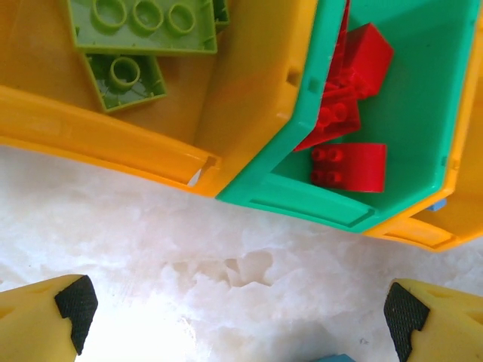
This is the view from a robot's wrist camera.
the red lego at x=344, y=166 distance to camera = 20.3 cm
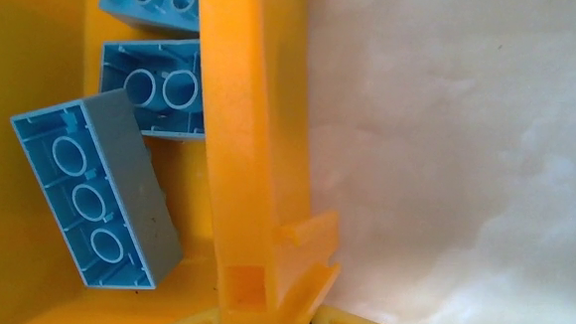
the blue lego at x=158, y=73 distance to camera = 13.5 cm
